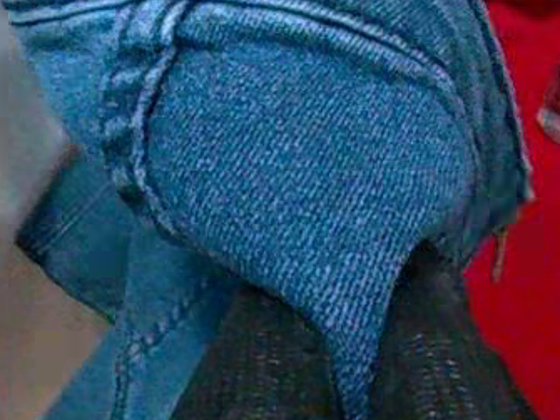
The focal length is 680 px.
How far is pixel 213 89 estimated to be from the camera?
9.0 cm

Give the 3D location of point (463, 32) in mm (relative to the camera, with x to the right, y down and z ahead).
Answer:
(29, -28, 107)

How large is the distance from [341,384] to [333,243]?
0.61 inches

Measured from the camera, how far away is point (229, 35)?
9.2 centimetres

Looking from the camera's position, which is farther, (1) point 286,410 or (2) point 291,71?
(2) point 291,71

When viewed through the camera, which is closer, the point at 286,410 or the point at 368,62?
the point at 286,410

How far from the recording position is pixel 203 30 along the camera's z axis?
3.65 inches

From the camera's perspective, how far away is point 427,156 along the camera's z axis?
87 mm

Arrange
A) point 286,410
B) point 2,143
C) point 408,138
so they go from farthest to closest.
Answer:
1. point 2,143
2. point 408,138
3. point 286,410

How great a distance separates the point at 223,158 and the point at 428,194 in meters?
0.026

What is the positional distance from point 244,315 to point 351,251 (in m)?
0.014

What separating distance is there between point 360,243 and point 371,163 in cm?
1.2

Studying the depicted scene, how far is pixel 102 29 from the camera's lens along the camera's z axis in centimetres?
10.0

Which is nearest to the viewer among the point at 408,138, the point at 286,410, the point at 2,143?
the point at 286,410

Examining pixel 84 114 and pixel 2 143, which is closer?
pixel 84 114

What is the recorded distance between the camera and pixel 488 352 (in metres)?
0.067

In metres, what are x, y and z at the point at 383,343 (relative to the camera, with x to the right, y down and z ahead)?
(0.011, 0.014, 0.070)

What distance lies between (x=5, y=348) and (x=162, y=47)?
1.227ft

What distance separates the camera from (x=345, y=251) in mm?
75

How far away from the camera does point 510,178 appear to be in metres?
0.124

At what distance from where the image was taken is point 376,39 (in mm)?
93

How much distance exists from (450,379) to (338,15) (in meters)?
0.052

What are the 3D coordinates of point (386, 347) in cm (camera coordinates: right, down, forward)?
(1.1, 1.4, 6.9)
